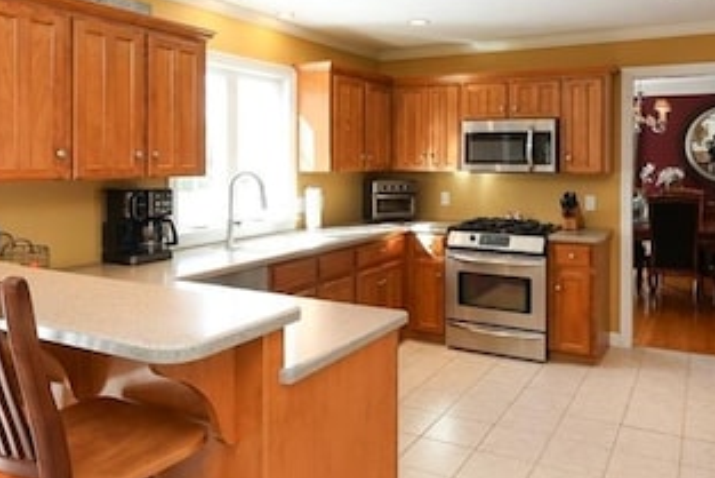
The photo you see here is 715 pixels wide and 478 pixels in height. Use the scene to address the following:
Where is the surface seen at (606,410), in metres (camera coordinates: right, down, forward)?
(1.49, 1.01, 3.73)

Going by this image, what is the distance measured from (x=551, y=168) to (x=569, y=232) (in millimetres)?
518

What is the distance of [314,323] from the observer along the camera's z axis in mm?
2094

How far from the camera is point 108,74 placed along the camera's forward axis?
3.06 metres

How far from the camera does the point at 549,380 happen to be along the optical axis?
4.25 metres

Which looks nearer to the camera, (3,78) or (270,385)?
(270,385)

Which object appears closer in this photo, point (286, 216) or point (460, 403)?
point (460, 403)

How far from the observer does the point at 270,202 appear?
4837 millimetres

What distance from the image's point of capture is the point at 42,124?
2.81 m

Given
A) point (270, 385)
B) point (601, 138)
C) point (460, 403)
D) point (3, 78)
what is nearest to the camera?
point (270, 385)

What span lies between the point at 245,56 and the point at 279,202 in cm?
113

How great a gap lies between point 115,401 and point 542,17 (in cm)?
379

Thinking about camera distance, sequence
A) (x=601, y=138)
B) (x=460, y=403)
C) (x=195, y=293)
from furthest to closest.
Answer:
(x=601, y=138), (x=460, y=403), (x=195, y=293)

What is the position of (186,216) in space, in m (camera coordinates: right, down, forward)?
(-1.08, -0.16, 4.11)

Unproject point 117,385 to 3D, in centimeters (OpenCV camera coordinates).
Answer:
(-69, 42, 192)

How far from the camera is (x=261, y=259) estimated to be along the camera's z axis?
364 centimetres

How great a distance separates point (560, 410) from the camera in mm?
3744

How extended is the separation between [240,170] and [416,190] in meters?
1.86

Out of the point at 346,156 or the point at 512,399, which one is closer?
the point at 512,399

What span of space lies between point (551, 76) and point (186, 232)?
9.73 ft

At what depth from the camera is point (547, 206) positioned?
5.20 m

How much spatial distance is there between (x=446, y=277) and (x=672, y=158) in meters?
4.94

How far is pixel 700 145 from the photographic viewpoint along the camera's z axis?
7907mm
